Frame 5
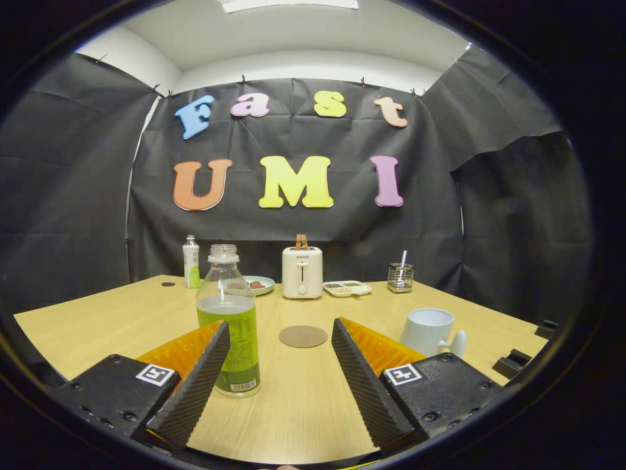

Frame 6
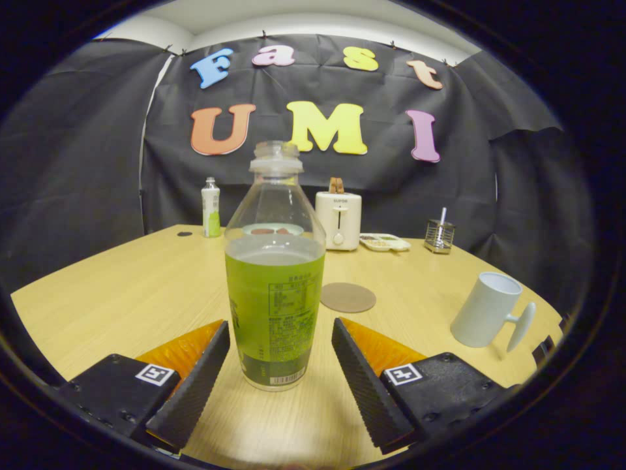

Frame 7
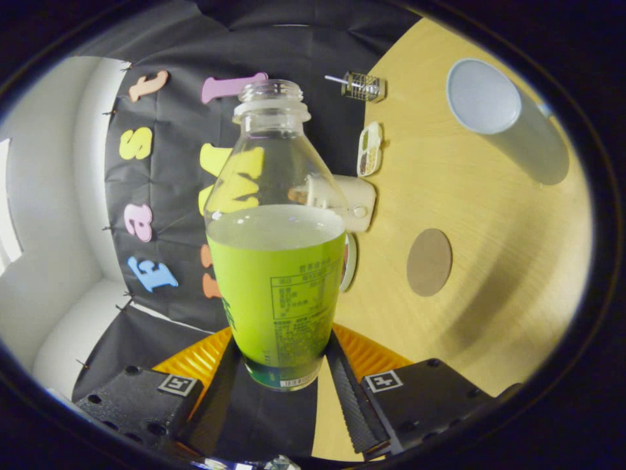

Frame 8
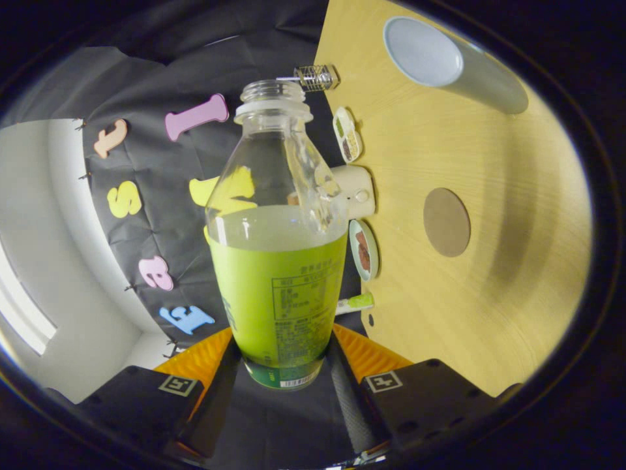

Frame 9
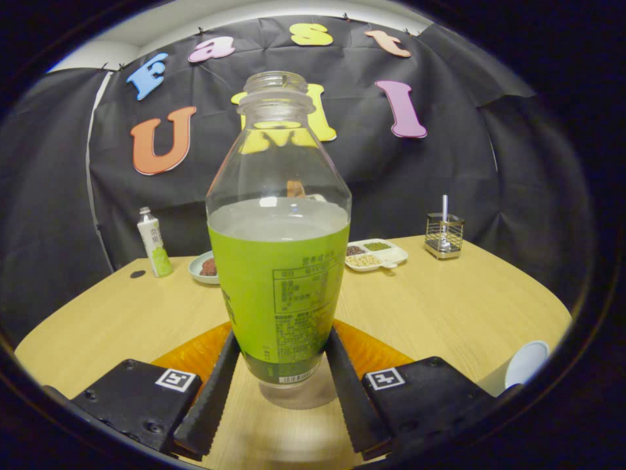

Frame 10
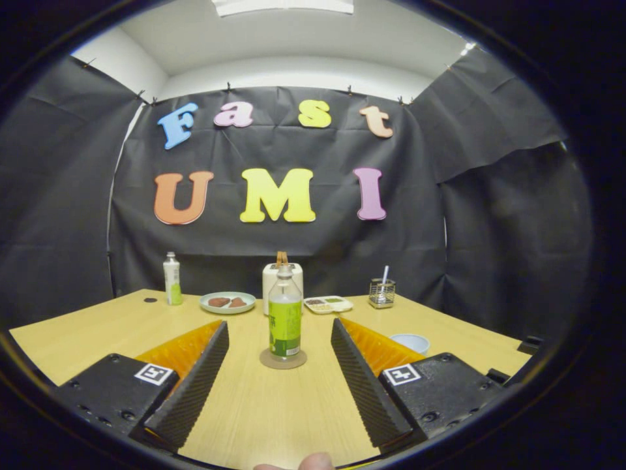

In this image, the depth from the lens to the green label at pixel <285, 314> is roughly 33.4 cm.
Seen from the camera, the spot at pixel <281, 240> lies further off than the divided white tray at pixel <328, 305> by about 24.0 cm.
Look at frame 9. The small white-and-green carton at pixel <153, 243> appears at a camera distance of 41.4 cm.
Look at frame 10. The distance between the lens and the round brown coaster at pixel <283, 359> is 32.2 cm.
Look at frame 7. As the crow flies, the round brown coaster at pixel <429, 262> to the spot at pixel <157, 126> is 113.8 cm.
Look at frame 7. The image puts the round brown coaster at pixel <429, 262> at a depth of 27.8 cm.
